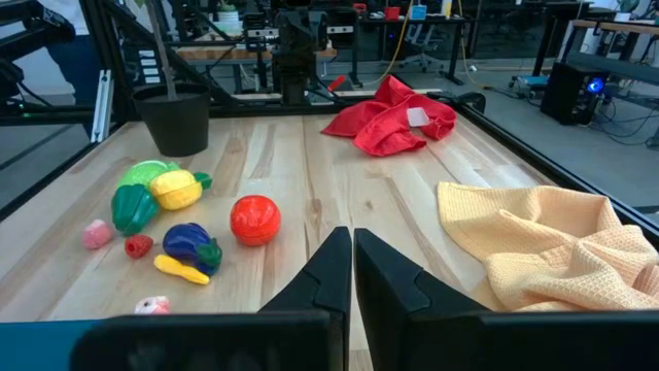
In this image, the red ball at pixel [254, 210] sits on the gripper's left.
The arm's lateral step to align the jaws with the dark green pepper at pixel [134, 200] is 22.3 cm to the left.
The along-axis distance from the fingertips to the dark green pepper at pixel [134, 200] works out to 24.3 cm.
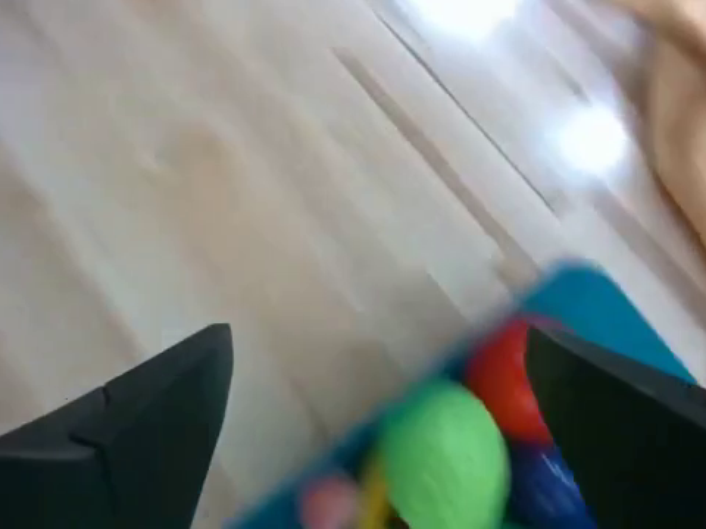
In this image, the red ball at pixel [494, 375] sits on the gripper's right.
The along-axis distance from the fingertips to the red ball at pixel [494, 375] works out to 7.3 cm.
